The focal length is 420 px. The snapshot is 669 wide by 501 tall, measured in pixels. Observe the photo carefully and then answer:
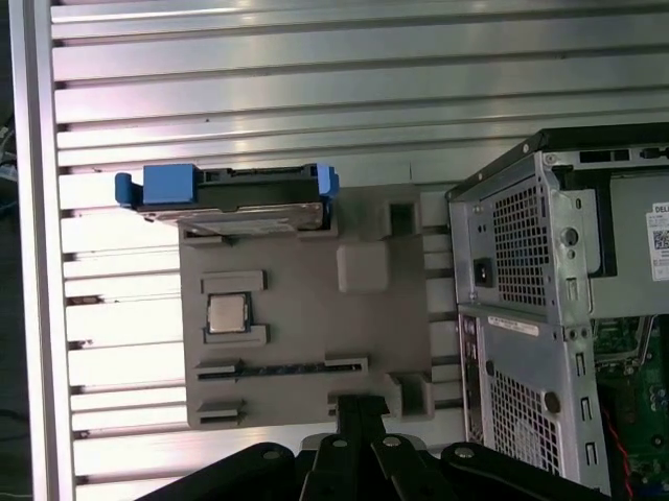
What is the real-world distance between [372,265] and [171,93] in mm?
277

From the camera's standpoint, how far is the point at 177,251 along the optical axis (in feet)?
1.235

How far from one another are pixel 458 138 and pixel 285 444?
32.3 centimetres

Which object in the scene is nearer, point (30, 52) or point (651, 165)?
point (651, 165)

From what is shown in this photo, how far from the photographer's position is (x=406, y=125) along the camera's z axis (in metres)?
0.386

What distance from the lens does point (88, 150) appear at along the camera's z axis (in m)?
0.380

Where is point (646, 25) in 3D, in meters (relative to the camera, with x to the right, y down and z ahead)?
(0.304, -0.222, 0.397)

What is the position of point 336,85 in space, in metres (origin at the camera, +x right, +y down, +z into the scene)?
(0.004, -0.159, 0.386)

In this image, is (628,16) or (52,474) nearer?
(52,474)

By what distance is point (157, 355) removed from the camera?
37.2cm

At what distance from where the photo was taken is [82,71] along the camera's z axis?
0.382m

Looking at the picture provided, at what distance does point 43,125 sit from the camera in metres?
0.378

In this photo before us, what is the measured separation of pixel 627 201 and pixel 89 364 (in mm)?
427

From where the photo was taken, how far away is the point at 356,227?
0.372 metres

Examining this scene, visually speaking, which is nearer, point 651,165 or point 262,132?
point 651,165

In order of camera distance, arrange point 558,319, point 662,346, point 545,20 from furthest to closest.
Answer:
point 545,20
point 662,346
point 558,319

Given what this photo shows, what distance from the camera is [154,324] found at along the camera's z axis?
37.3cm

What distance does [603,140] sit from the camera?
21.4 centimetres

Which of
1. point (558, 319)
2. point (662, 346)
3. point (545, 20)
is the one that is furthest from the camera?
point (545, 20)

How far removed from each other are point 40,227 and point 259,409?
261 millimetres

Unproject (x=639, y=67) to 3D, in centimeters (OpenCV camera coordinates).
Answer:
(29.6, -18.1, 39.5)

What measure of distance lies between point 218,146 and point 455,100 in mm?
225

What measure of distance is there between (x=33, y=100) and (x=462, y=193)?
0.396m
